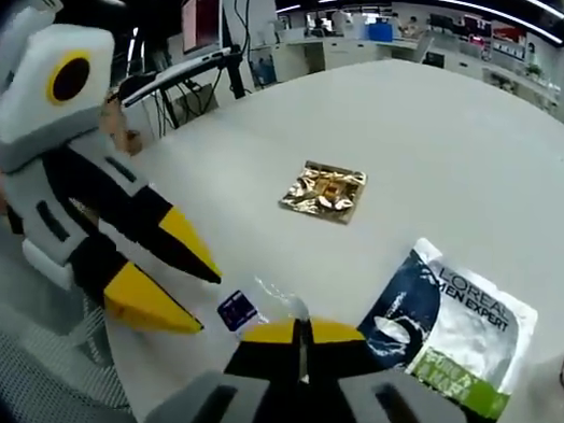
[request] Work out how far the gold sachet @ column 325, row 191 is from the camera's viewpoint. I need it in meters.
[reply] 0.199 m
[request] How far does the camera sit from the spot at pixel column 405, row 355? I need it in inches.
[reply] 3.5 in
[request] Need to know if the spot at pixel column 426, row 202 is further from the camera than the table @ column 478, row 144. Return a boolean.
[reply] false
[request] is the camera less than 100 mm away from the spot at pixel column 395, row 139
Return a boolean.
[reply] false
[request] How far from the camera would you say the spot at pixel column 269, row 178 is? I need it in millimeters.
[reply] 231 mm
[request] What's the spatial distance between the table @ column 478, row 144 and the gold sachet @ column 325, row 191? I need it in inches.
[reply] 9.4 in
